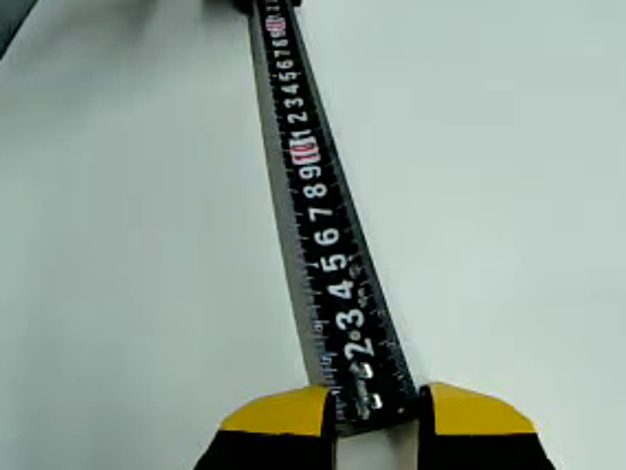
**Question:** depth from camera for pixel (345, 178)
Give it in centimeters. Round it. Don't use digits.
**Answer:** Sixteen centimetres.

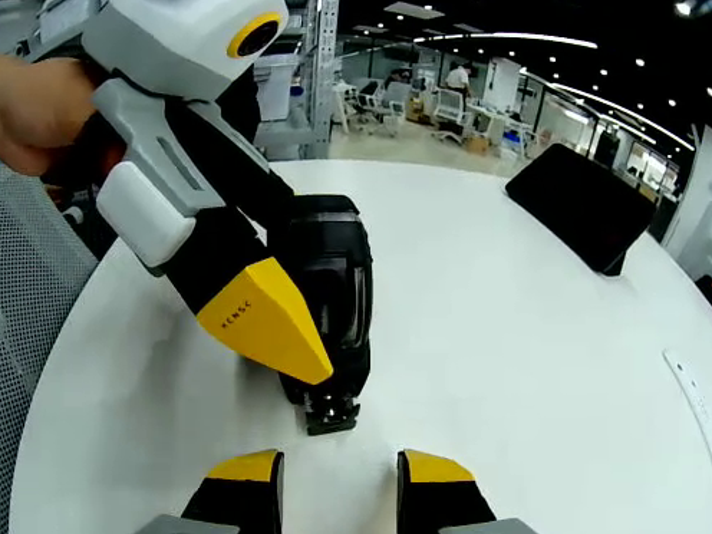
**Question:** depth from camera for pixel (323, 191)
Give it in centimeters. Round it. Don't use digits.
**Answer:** Thirty-seven centimetres.

